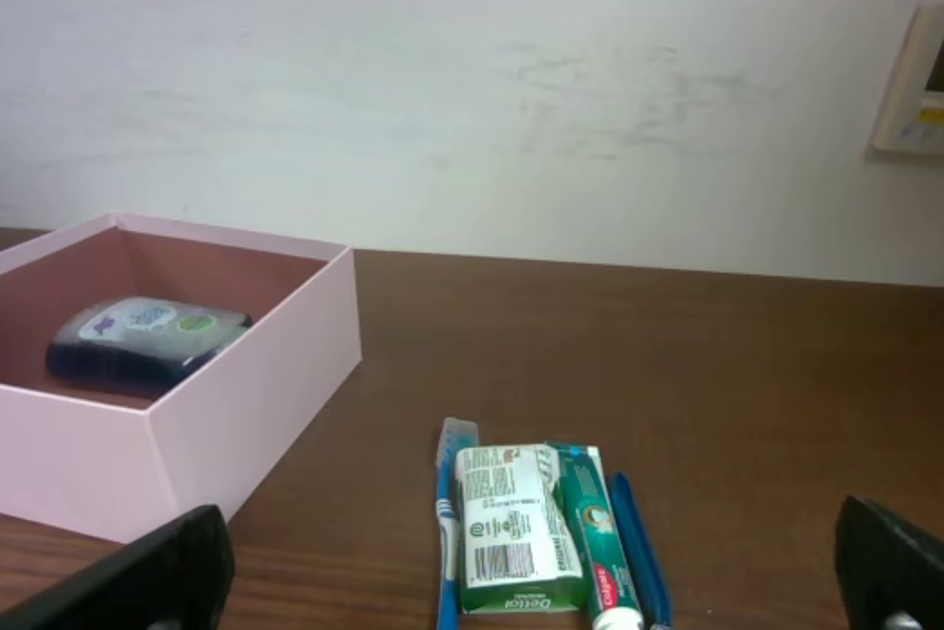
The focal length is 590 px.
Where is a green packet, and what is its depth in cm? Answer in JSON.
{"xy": [520, 576], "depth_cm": 25.1}
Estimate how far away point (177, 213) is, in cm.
61.0
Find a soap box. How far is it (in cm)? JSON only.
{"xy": [87, 461], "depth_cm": 25.9}
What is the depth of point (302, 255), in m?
0.410
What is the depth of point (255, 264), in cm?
41.8
